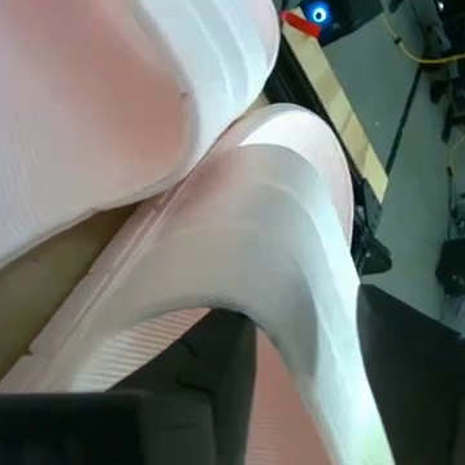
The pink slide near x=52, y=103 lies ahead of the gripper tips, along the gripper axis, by 1.3 cm.
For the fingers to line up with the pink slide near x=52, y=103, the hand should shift 6.6 cm to the left.
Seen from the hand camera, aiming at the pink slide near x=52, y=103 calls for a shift up.
